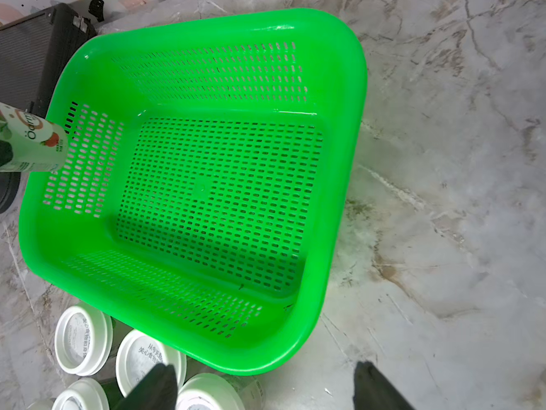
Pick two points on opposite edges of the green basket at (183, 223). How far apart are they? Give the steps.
Actual size ≈ 26.5 cm
Edges: (154, 337), (222, 18)
Apparent size = √((222 - 154)² + (337 - 18)²) = 326 px
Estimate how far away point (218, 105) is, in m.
0.349
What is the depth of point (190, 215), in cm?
34.9
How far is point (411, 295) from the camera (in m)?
0.245
